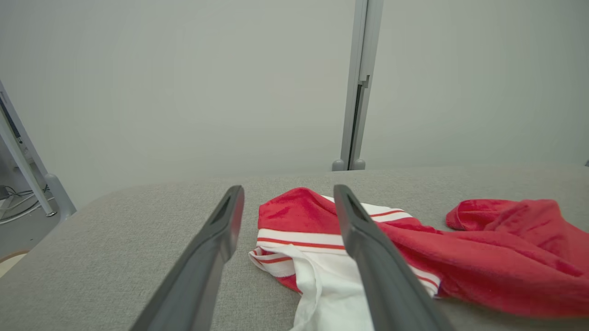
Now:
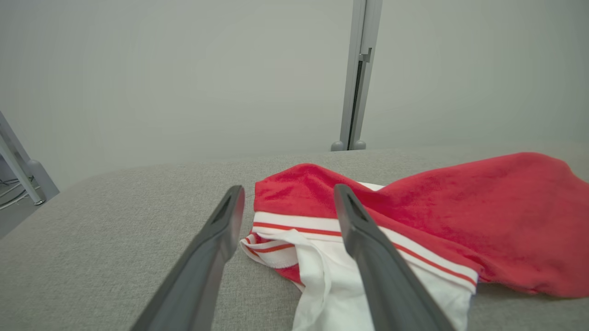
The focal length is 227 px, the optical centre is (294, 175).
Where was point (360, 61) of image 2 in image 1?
[359, 85]
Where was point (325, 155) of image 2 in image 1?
[325, 175]
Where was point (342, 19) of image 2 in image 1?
[342, 50]
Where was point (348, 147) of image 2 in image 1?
[348, 167]
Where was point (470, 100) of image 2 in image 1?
[463, 122]
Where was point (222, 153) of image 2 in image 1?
[229, 170]
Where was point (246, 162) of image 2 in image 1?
[254, 181]
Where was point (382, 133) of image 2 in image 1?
[380, 152]
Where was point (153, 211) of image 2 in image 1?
[172, 226]
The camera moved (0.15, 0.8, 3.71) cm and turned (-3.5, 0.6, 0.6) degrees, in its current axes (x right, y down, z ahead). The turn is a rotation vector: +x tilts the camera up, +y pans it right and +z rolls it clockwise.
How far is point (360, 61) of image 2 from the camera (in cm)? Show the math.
In image 1: (359, 85)
Lens distortion: small
Corrected for the turn = (359, 85) rotated by (3.5, -0.6, -0.6) degrees = (357, 68)
Disparity in y = 68 − 61 = 7 px, too small to triangulate
Depth by eye ≈ 62.0 cm
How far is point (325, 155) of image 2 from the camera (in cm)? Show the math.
In image 1: (325, 175)
Lens distortion: small
Corrected for the turn = (325, 175) rotated by (3.5, -0.6, -0.6) degrees = (323, 161)
Disparity in y = 161 − 155 = 6 px, too small to triangulate
Depth by eye ≈ 38.8 cm
